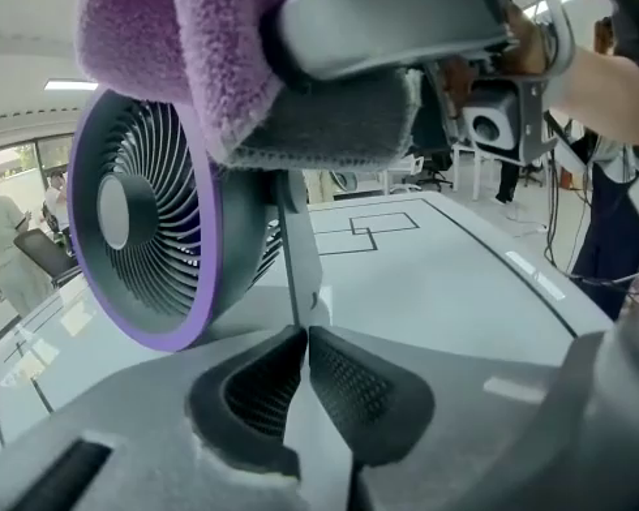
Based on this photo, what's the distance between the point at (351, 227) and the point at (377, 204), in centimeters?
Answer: 11 cm
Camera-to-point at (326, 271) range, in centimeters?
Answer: 21 cm
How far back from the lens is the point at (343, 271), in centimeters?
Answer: 21 cm
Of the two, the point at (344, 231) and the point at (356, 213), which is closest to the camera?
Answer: the point at (344, 231)
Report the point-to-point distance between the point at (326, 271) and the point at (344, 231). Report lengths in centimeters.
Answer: 10 cm
